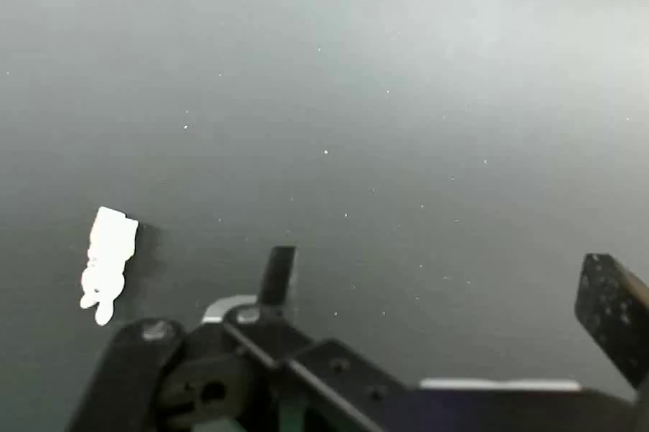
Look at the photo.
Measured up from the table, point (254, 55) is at 0.00 m.
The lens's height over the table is 0.47 m.
